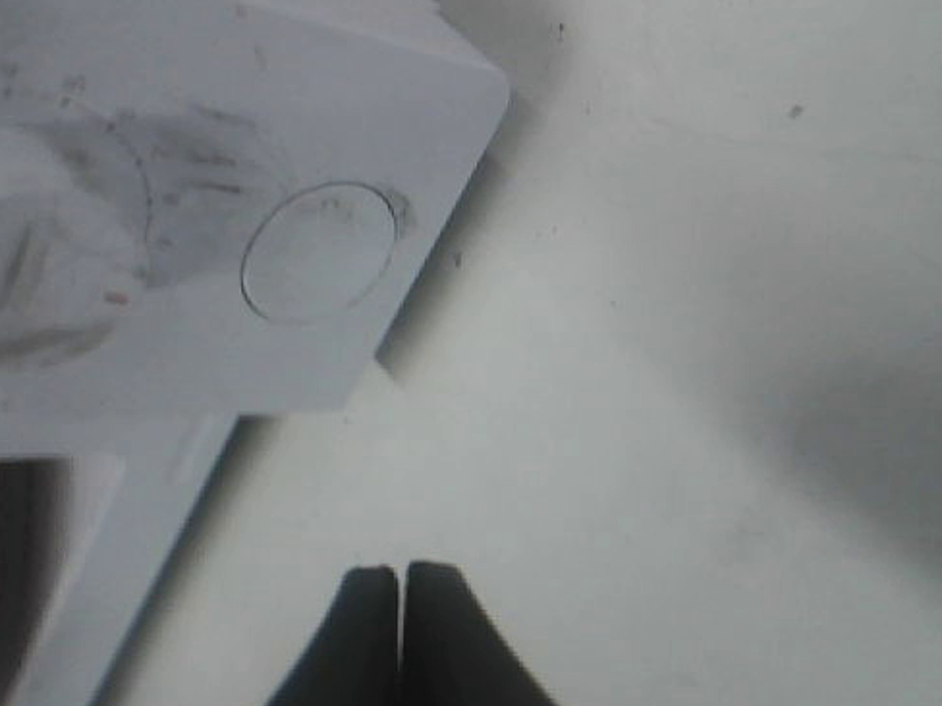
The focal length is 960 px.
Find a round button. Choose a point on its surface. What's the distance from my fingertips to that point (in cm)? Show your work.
Where the fingertips would meet: pixel (394, 636), depth: about 12.0 cm
Round button: pixel (323, 255), depth: about 19.9 cm
Forward = object depth - fingertip depth = 19.9 - 12.0 = 7.9 cm
Right of the fingertips: about -1.5 cm
Down from the fingertips: about -5.8 cm
Distance = sqrt(forward^2 + right^2 + down^2) = sqrt(7.9^2 + (-1.5)^2 + (-5.8)^2) = 9.9 cm
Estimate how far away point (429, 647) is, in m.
0.095
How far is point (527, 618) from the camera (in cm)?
21.6
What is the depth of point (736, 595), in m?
0.177
